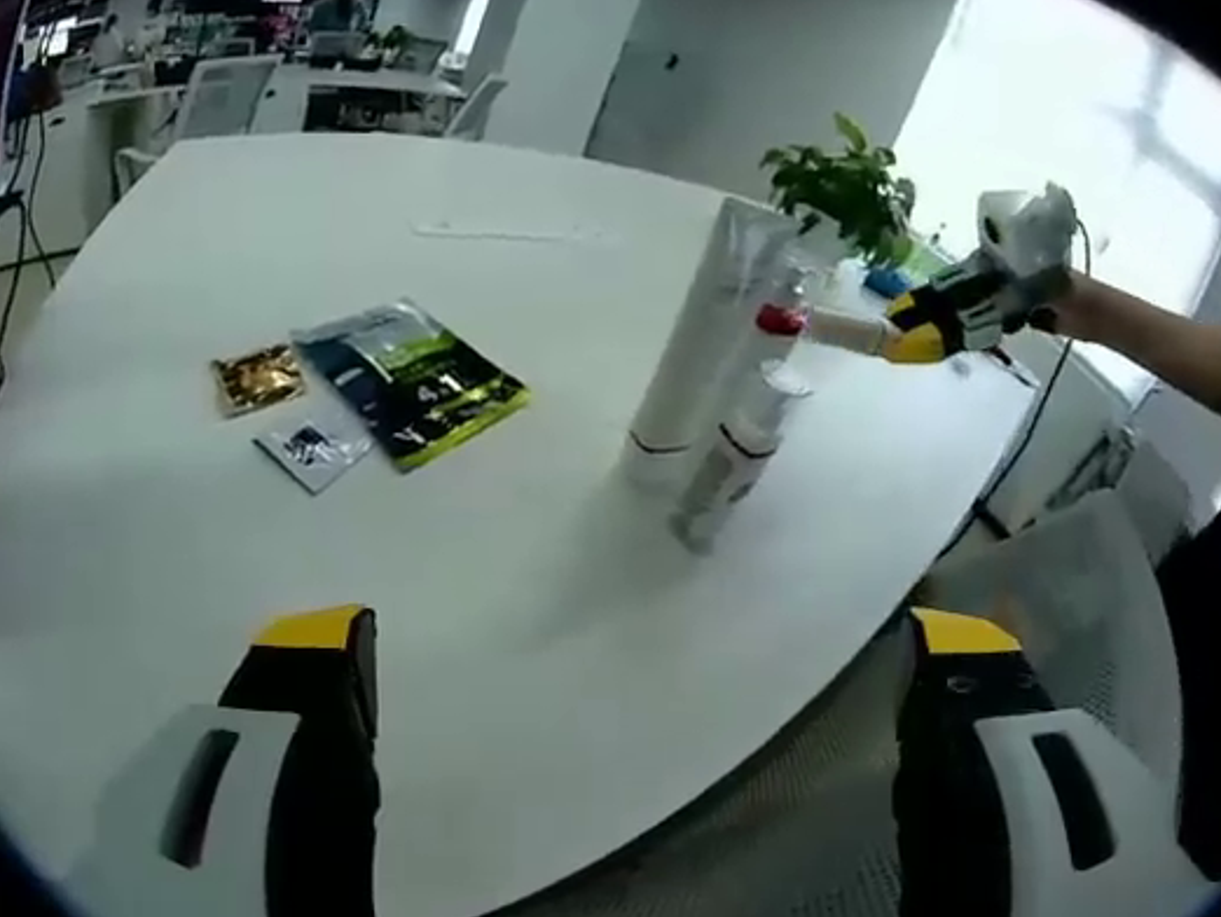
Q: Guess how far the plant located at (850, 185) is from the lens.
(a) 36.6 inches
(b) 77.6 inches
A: a
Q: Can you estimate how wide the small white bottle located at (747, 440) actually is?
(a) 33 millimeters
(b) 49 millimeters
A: a
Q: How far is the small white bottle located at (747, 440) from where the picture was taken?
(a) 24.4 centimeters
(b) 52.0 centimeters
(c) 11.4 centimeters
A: a
